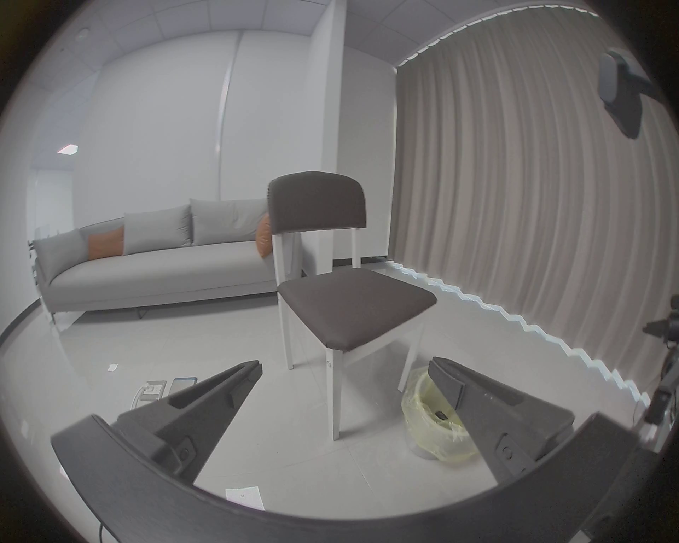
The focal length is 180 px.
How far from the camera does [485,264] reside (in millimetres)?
1326

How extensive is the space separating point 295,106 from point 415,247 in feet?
6.570

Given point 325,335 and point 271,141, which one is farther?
point 271,141

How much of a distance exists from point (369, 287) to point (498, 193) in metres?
1.511

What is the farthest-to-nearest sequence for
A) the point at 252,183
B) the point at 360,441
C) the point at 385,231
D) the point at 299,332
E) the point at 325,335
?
the point at 385,231 > the point at 252,183 > the point at 299,332 > the point at 360,441 > the point at 325,335

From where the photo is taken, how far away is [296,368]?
0.760 m

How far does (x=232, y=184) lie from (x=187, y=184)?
1.538 ft

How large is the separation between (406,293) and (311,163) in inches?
48.42

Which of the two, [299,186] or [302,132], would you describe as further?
[302,132]

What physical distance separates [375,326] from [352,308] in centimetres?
7.7

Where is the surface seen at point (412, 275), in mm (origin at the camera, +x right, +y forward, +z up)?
(812, 1982, -21)

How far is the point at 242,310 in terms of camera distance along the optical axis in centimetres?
118.4

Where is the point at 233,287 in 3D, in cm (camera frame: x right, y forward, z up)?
(-71.1, 111.1, -9.7)

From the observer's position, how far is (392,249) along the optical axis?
2425 mm

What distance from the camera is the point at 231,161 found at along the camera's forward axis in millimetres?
1431

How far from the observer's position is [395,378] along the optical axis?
708 millimetres

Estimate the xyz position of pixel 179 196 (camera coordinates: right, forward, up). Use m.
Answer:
(-1.558, 1.332, 0.748)

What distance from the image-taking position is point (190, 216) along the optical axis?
1285mm

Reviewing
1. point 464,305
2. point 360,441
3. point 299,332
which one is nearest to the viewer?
point 360,441

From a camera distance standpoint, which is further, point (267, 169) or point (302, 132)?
point (267, 169)

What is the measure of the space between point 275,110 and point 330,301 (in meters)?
2.036

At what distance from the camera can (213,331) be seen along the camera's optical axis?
933 mm

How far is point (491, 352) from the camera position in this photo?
790mm
